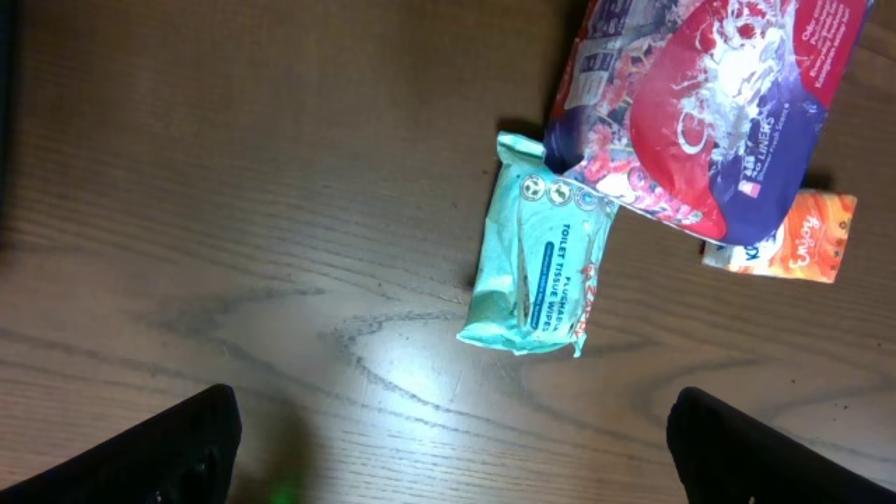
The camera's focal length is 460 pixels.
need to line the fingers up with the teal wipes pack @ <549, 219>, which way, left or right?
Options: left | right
right
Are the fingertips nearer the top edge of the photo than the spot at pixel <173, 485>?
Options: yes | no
yes
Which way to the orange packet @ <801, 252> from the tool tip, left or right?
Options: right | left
right
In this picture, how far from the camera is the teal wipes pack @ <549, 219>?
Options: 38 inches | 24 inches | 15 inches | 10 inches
10 inches
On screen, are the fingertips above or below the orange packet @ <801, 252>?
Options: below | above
below
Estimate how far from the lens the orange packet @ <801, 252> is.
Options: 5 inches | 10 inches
10 inches
